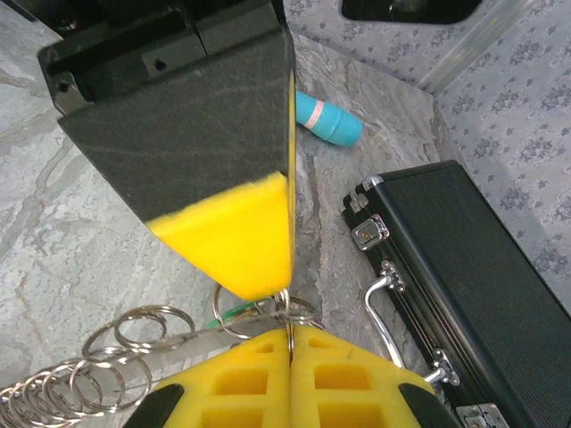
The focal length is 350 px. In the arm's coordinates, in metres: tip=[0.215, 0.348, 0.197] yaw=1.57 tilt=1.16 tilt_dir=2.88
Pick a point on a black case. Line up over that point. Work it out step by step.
Black case: pixel (475, 300)
Where the gripper would land: (149, 421)
Offset right in the picture ≈ 0.270 m
Offset up in the picture ≈ 0.105 m
Picture right, in the arm's axes = (cos(yaw), sin(yaw)) = (cos(1.57), sin(1.57)) = (0.001, 1.000)
Picture up, in the arm's axes = (-sin(yaw), cos(yaw)) = (-1.000, 0.001)
Move = offset right × picture right + offset up × picture up = 0.270 × (0.001, 1.000) + 0.105 × (-1.000, 0.001) = (-0.105, 0.270) m
Goal = tip + move = (0.215, 0.348) + (-0.105, 0.270) = (0.110, 0.618) m
Length of the move = √((-0.105)² + 0.270²) = 0.290 m
Lined up before moving (within 0.02 m)? 0.290 ≥ 0.02, so no
